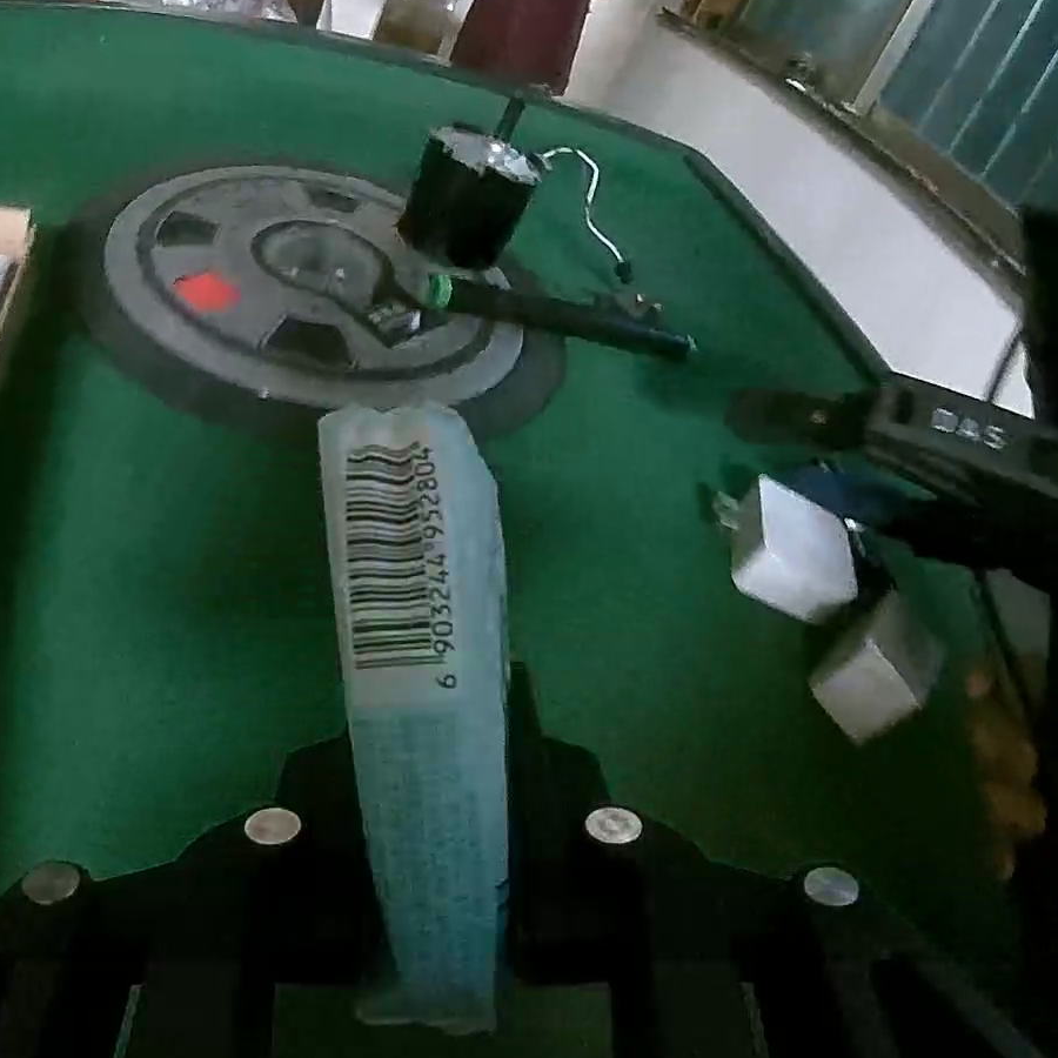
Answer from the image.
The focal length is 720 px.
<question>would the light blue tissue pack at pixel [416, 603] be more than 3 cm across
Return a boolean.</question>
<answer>False</answer>
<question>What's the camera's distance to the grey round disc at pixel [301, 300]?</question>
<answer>27.9 cm from the camera.</answer>
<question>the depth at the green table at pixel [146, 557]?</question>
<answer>The depth is 18.4 cm.</answer>
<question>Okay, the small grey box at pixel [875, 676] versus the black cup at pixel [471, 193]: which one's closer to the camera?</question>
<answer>The small grey box sits closer.</answer>
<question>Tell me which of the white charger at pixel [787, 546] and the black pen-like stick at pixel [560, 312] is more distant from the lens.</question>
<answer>The black pen-like stick is further away.</answer>
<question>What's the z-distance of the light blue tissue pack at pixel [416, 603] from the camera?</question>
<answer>Depth: 7.6 cm.</answer>
